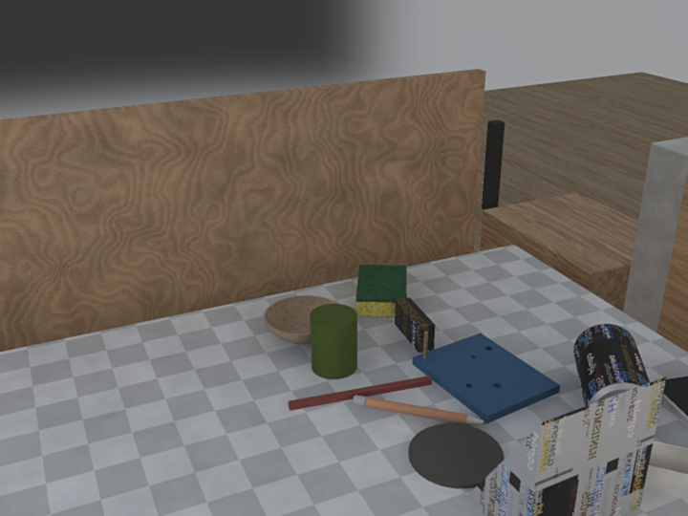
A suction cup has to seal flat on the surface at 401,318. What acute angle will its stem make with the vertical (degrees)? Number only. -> 90
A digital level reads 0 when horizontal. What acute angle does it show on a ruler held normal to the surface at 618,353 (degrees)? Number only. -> 89
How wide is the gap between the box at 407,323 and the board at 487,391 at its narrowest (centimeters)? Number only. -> 1.1
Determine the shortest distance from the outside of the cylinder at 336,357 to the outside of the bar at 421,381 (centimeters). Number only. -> 3.2
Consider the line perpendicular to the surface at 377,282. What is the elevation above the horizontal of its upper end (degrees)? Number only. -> 90
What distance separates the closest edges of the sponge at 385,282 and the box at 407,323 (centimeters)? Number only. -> 1.1
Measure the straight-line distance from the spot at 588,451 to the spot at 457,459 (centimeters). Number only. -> 15.3
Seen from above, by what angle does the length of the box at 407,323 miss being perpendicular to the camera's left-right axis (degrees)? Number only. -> 19
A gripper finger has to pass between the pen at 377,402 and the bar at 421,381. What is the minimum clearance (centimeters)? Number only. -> 0.4
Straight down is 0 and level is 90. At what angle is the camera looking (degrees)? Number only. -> 65
